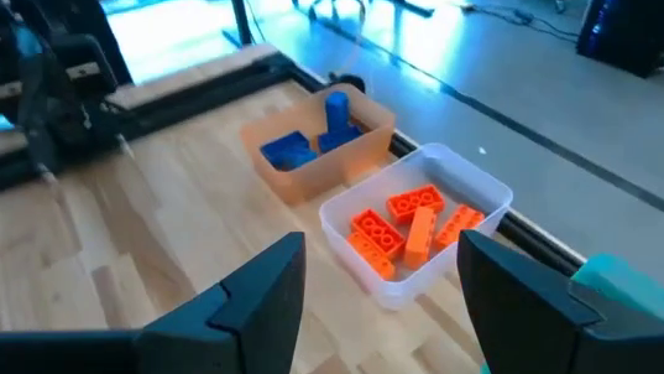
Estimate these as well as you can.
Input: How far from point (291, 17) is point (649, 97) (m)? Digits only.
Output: 2.50
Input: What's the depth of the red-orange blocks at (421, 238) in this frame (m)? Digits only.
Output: 0.43
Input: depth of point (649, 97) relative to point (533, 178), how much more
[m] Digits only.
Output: 0.42
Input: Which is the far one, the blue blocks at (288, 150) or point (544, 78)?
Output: point (544, 78)
